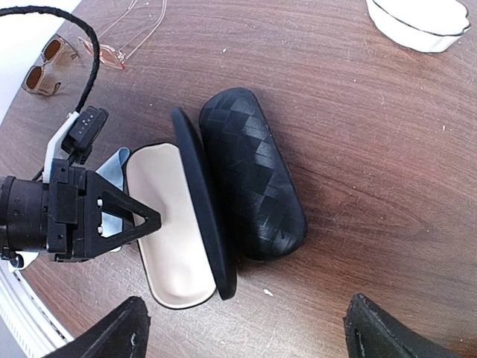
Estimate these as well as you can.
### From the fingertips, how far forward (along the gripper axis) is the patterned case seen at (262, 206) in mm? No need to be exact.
95 mm.

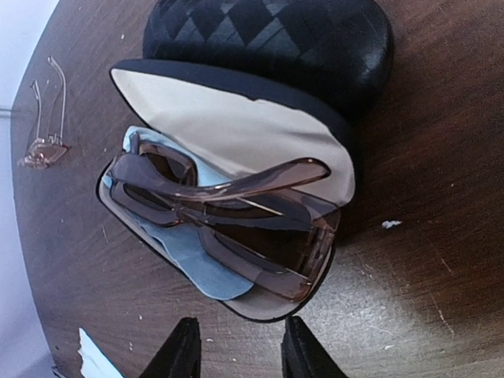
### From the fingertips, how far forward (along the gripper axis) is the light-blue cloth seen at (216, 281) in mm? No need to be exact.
29 mm.

